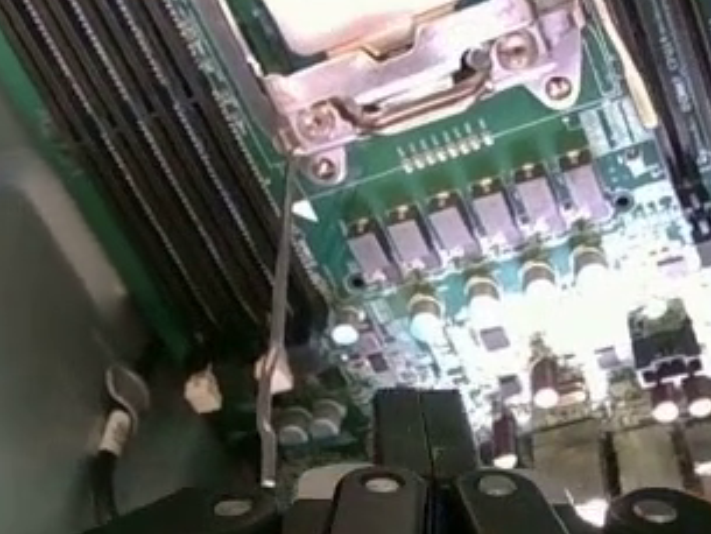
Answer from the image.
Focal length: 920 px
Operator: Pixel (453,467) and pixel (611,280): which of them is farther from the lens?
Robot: pixel (611,280)
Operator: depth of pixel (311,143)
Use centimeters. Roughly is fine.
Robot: 21
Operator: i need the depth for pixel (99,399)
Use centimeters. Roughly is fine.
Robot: 23
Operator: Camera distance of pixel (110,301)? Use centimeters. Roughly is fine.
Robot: 24
